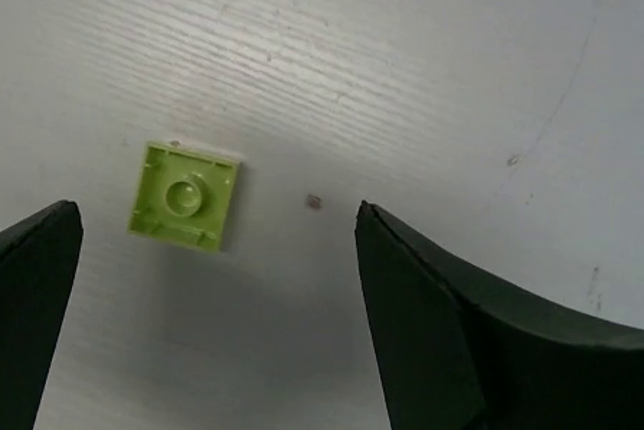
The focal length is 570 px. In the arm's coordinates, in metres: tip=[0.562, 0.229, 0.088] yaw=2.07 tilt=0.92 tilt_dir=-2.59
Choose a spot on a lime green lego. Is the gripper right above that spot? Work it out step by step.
Lime green lego: pixel (188, 185)
Going straight down, the gripper lands at: (231, 206)
Offset right in the picture ~ -0.015 m
Offset up in the picture ~ 0.007 m
Picture right, in the arm's axes = (cos(yaw), sin(yaw)) = (cos(2.07), sin(2.07)) = (-0.479, 0.878)
Picture up, in the arm's axes = (-sin(yaw), cos(yaw)) = (-0.878, -0.479)
Move = offset right * picture right + offset up * picture up = -0.015 * (-0.479, 0.878) + 0.007 * (-0.878, -0.479) = (0.001, -0.017) m
Goal = tip + move = (0.562, 0.229) + (0.001, -0.017) = (0.563, 0.212) m
Distance to move = sqrt(0.001**2 + (-0.017)**2) = 0.017 m
Lined up (within 0.02 m)? 0.017 < 0.02, so yes
